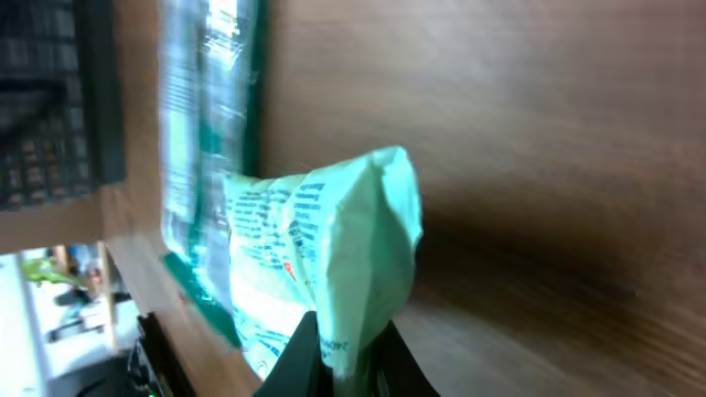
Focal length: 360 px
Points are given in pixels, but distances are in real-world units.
* **the spot at pixel <567, 18> distance from the spot at pixel <607, 354>:** 3.3 inches.
* **the spot at pixel <448, 98> ↔ the spot at pixel <297, 306> distance:** 3.1 inches.
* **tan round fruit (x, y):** No tan round fruit in view.
